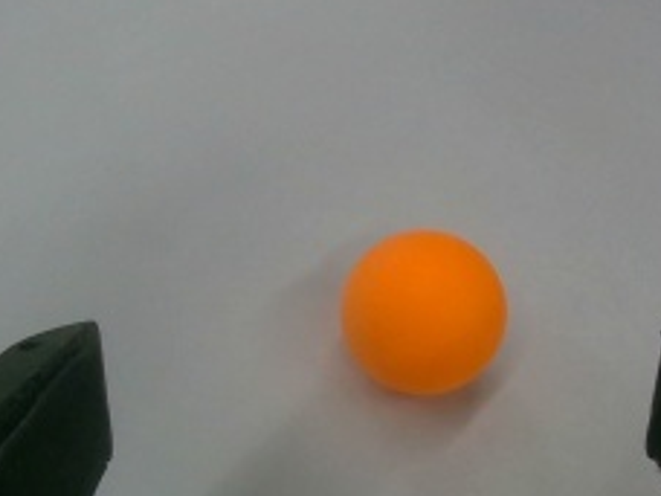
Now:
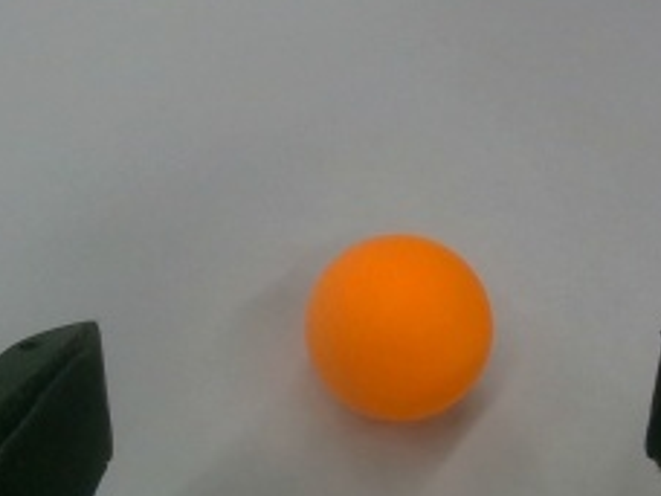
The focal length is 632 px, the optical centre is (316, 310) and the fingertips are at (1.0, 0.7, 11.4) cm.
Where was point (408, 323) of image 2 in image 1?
[432, 310]
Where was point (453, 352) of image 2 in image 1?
[472, 337]
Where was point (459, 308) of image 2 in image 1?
[478, 298]
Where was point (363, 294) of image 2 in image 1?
[393, 283]
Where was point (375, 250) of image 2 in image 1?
[403, 244]
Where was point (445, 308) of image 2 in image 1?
[465, 298]
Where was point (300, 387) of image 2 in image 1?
[327, 372]
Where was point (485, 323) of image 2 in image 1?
[501, 312]
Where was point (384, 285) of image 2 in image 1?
[411, 276]
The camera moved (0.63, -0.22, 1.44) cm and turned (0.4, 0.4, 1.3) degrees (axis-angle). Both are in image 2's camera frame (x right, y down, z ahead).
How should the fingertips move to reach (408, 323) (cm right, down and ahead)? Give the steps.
Same point in image 1: (432, 310)
Lens distortion: small
With the camera's turn undone = (432, 310) rotated by (-0.4, -0.4, -1.3) degrees = (427, 312)
Shift in x = 427 - 408 = 19 px
Pixels from centre = 427 - 316 = 111 px
Depth = (focal length · move right - pixels from centre · move ahead) / shift = (632 · 0.63 - 111 · 1.44) / 19 = (398.16 - 159.84) / 19 = 238.32 / 19 = 12.5 cm
Right of the camera = (x - centre x) · depth / focal length = (408 - 316) · 12.5 / 632 = 1.8 cm
Down from the camera = (y - centre y) · depth / focal length = (323 - 310) · 12.5 / 632 = 0.3 cm
Offset = (right, down, depth) - fingertips = (1.8, 0.3, 12.5) - (1.0, 0.7, 11.4) = (0.8, -0.4, 1.1) cm
Between the fingers? maybe
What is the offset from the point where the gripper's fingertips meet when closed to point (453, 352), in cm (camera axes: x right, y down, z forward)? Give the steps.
Same point in image 1: (472, 337)
Lens distortion: small
With the camera's turn undone = (472, 337) rotated by (-0.4, -0.4, -1.3) degrees = (468, 338)
Shift in x = 468 - 453 = 15 px
Pixels from centre = 468 - 316 = 152 px
Depth = (focal length · move right - pixels from centre · move ahead) / shift = (632 · 0.63 - 152 · 1.44) / 15 = (398.16 - 218.88) / 15 = 179.28 / 15 = 12.0 cm
Right of the camera = (x - centre x) · depth / focal length = (453 - 316) · 12.0 / 632 = 2.6 cm
Down from the camera = (y - centre y) · depth / focal length = (352 - 310) · 12.0 / 632 = 0.8 cm
Offset = (right, down, depth) - fingertips = (2.6, 0.8, 12.0) - (1.0, 0.7, 11.4) = (1.6, 0.1, 0.6) cm
Between the fingers? maybe
